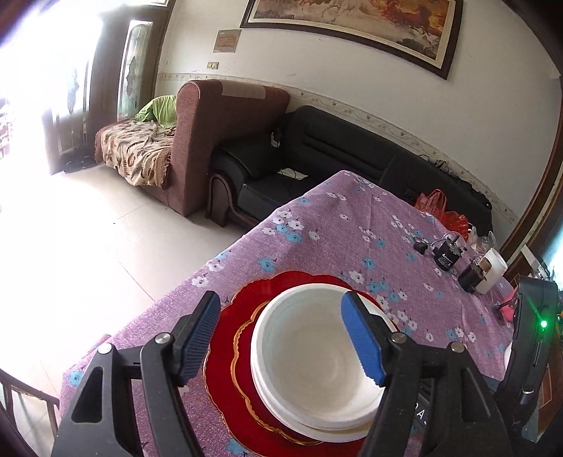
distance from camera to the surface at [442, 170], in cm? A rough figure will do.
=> Approximately 125 cm.
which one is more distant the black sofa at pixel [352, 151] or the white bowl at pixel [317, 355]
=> The black sofa is further away.
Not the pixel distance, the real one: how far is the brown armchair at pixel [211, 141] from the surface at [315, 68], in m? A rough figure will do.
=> The distance is about 1.11 m.
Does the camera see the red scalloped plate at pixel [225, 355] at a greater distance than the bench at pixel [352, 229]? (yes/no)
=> no
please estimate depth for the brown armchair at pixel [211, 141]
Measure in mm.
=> 1159 mm or so.
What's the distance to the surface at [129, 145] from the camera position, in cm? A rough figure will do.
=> 130 cm.
